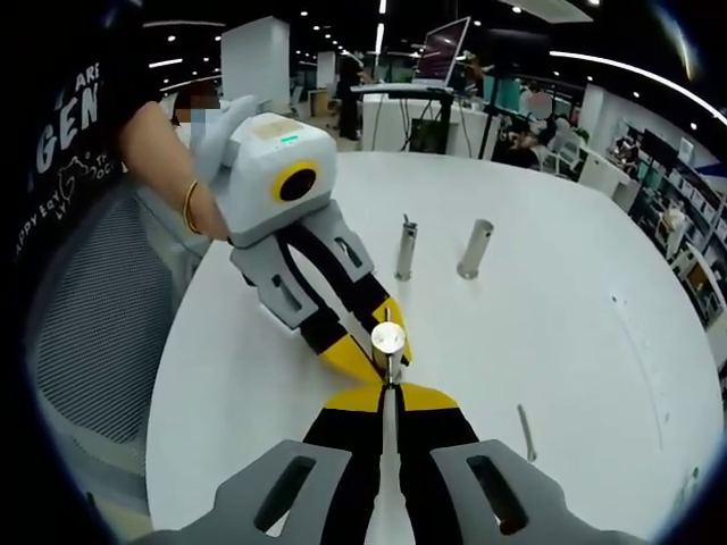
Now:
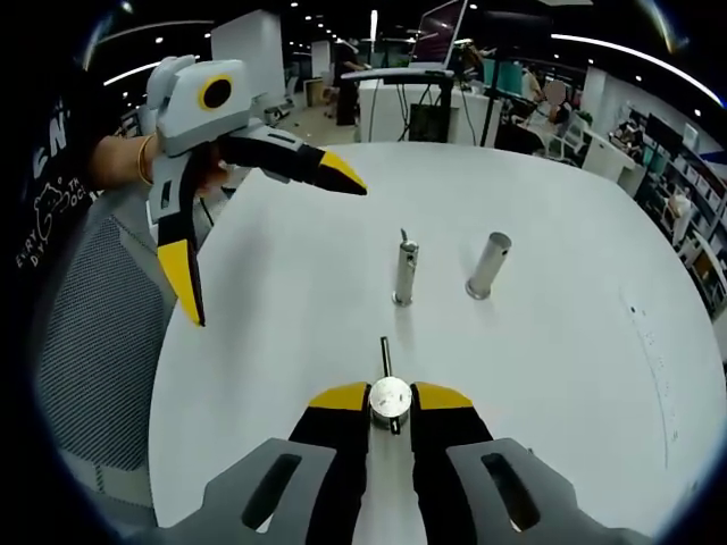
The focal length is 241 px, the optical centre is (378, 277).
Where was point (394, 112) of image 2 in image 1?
[396, 126]
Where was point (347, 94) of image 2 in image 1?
[348, 106]
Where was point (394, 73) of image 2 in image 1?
[397, 88]
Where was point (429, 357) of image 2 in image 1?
[426, 321]
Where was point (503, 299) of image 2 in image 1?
[490, 280]
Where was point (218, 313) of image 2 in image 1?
[236, 285]
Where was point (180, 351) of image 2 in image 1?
[195, 317]
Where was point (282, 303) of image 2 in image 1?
hidden
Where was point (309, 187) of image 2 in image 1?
hidden
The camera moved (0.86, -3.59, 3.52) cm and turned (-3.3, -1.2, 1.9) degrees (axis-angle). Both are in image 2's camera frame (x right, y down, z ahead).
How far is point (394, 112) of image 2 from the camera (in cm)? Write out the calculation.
In image 1: (396, 126)
Lens distortion: too large to triangulate
Depth ≈ 150.3 cm
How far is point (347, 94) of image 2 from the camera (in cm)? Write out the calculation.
In image 1: (348, 106)
Lens distortion: too large to triangulate
Depth ≈ 263.1 cm
